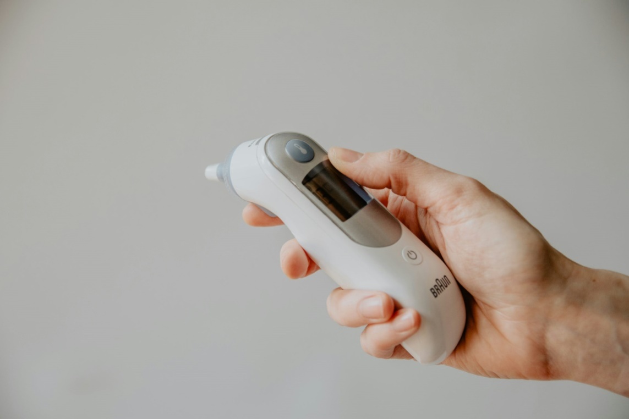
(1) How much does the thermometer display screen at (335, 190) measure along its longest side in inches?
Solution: 1.1
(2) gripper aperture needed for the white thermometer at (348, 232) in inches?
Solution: 1.5
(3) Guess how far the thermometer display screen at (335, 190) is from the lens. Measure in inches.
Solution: 11.4
